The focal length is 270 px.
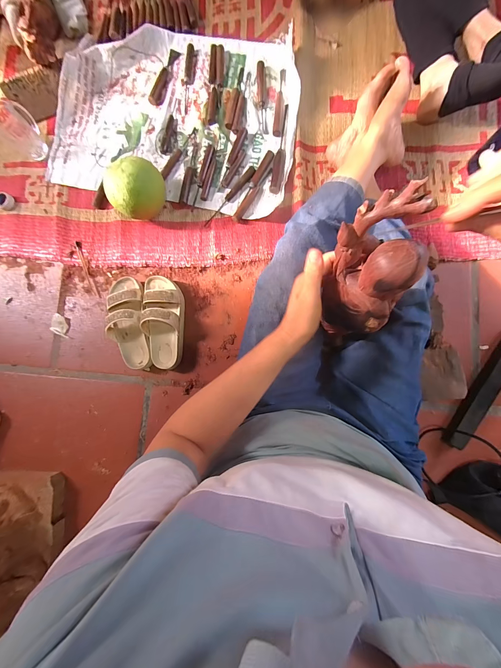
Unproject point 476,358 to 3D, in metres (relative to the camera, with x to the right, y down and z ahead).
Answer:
(0.512, 0.057, 0.609)

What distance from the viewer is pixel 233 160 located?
696mm

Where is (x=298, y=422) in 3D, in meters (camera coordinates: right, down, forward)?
(0.069, 0.125, 0.381)

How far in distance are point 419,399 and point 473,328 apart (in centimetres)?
30.5

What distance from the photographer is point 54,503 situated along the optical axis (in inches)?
24.93

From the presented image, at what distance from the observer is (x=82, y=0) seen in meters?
0.757

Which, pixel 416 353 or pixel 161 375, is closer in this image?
pixel 416 353

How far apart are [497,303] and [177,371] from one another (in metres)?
0.752

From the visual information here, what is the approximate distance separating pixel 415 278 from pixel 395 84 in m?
0.586

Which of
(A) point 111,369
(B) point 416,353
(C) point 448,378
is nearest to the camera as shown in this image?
(B) point 416,353

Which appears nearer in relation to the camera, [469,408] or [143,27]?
[469,408]

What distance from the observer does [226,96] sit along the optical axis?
2.319ft

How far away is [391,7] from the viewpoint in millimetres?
693

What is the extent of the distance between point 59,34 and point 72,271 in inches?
25.91

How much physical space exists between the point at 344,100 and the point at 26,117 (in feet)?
2.749

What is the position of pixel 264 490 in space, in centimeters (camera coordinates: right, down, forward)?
(1.2, 13.9, 23.8)

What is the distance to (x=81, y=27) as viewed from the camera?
0.749 meters

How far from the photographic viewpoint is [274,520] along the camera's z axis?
0.212 m

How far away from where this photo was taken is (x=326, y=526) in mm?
215

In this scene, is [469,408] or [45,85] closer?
[469,408]

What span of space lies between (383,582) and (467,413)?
537mm

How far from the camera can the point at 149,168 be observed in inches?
23.81

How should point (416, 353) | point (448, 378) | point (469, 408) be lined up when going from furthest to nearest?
point (469, 408) → point (448, 378) → point (416, 353)
